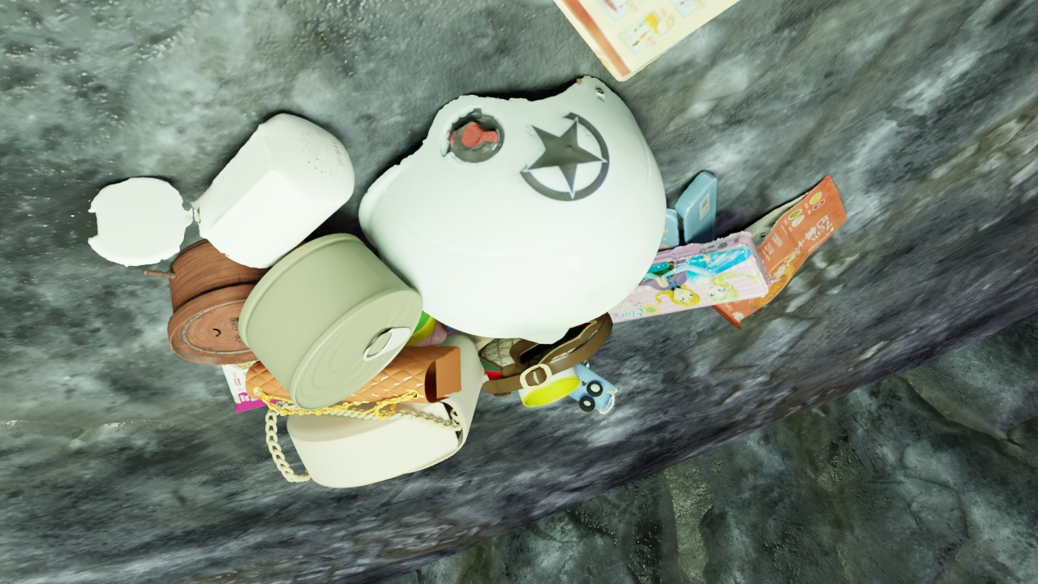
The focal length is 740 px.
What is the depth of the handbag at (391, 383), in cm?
70.5
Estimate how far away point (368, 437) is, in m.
0.785
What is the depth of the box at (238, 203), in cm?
52.7
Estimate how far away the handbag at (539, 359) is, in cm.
84.3
